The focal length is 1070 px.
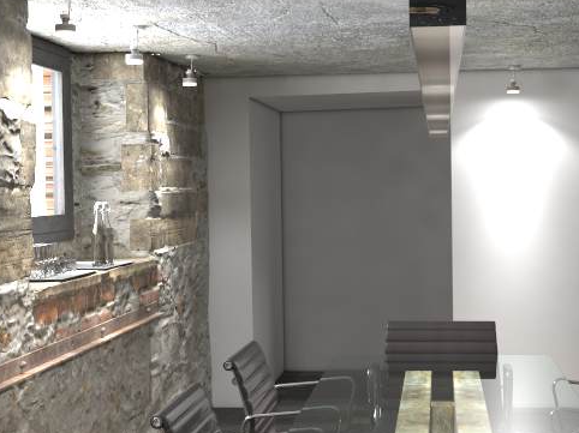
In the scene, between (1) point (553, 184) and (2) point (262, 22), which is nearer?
(2) point (262, 22)

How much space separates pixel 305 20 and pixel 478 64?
201cm

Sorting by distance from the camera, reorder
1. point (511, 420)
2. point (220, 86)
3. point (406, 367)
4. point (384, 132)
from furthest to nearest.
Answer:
point (384, 132), point (220, 86), point (406, 367), point (511, 420)

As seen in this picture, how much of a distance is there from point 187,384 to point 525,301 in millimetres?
2166

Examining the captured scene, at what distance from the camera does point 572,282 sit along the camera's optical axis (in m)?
6.62

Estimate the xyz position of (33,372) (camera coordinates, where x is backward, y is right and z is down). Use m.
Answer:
(-3.79, -0.90, 0.55)

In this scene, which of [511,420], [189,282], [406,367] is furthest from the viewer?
[189,282]

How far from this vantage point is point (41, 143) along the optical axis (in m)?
5.13

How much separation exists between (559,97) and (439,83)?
4749 millimetres

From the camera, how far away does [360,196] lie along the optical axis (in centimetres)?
816

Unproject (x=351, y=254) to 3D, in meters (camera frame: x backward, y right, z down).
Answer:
(-8.18, 0.48, 0.30)

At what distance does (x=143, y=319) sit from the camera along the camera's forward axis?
17.3 feet

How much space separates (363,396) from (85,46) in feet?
8.60

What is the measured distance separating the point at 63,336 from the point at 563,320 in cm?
357

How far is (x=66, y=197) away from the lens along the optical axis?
538cm

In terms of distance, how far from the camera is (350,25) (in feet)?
15.6

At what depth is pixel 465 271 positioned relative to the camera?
6.71m

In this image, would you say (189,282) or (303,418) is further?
(189,282)

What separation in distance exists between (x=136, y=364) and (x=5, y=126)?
1890mm

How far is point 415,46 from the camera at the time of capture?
153 centimetres

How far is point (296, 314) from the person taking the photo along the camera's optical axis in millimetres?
8254

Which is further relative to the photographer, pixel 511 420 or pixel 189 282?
pixel 189 282

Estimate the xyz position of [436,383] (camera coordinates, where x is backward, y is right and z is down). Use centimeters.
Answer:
(-384, 53, 61)
